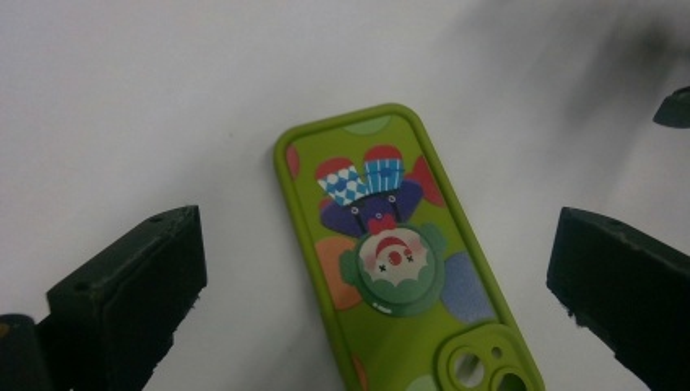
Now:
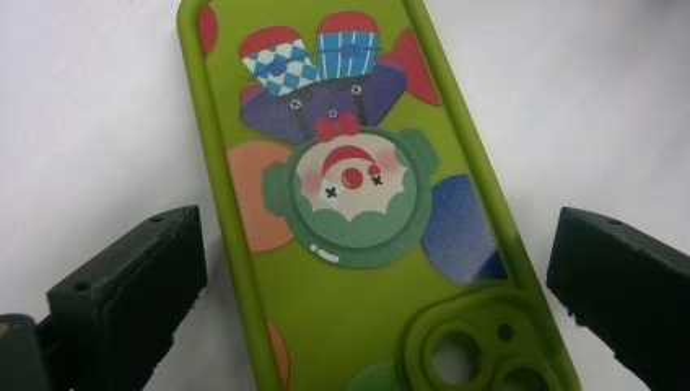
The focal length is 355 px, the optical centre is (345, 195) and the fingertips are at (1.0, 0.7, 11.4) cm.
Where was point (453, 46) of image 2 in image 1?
[449, 164]
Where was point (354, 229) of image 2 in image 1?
[399, 291]
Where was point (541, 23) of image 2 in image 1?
[502, 141]
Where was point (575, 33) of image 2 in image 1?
[524, 147]
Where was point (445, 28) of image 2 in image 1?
[441, 148]
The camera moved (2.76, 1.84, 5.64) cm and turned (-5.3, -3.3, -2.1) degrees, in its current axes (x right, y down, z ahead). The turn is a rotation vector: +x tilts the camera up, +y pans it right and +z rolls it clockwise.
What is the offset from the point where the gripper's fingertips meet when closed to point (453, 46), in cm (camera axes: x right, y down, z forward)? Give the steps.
Same point in image 1: (449, 164)
Lens distortion: small
With the camera's turn undone = (449, 164) rotated by (5.3, 3.3, 2.1) degrees = (475, 134)
Disparity in y = 134 − 46 = 88 px
Pixels from centre = 134 − 195 = -61 px
Depth = (focal length × move down − pixels from centre × move ahead) ÷ disparity = (355 × 1.84 − (-61) × 5.64) ÷ 88 = (653.2 − (-344.04)) ÷ 88 = 997.24 ÷ 88 = 11.3 cm
Right of the camera = (x − centre x) × depth ÷ focal length = (453 − 345) × 11.3 ÷ 355 = 3.4 cm
Down from the camera = (y − centre y) × depth ÷ focal length = (46 − 195) × 11.3 ÷ 355 = -4.7 cm
From the fingertips = (right, down, depth) − fingertips = (3.4, -4.7, 11.3) − (1.0, 0.7, 11.4) = (2.4, -5.4, -0.1) cm
Is that point where the fingertips would close? no
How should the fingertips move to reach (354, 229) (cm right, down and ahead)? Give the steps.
Same point in image 1: (399, 291)
Lens distortion: small
With the camera's turn undone = (399, 291) rotated by (5.3, 3.3, 2.1) degrees = (416, 260)
Disparity in x = 416 − 354 = 62 px
Pixels from centre = 416 − 345 = 71 px
Depth = (focal length × move right − pixels from centre × move ahead) ÷ disparity = (355 × 2.76 − 71 × 5.64) ÷ 62 = (979.8 − 400.44) ÷ 62 = 579.36 ÷ 62 = 9.3 cm
Right of the camera = (x − centre x) × depth ÷ focal length = (354 − 345) × 9.3 ÷ 355 = 0.2 cm
Down from the camera = (y − centre y) × depth ÷ focal length = (229 − 195) × 9.3 ÷ 355 = 0.9 cm
From the fingertips = (right, down, depth) − fingertips = (0.2, 0.9, 9.3) − (1.0, 0.7, 11.4) = (-0.8, 0.2, -2.1) cm
Is that point where the fingertips would close? yes
